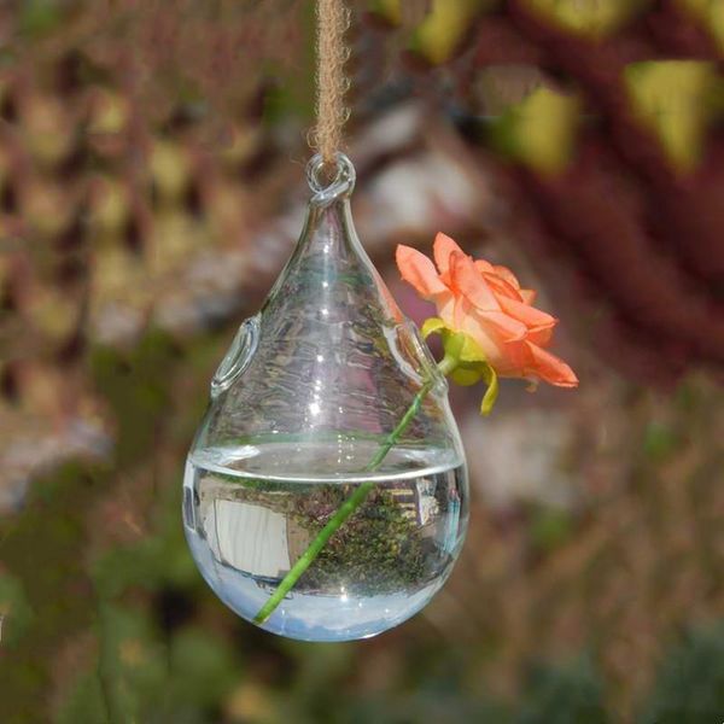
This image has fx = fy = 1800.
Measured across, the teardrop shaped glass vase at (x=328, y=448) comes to 7.4 centimeters.
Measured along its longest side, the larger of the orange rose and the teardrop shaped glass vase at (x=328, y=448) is the teardrop shaped glass vase.
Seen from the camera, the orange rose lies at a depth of 49.8 centimeters.
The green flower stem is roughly 0.3 centimeters across.
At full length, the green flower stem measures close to 8.7 centimeters.
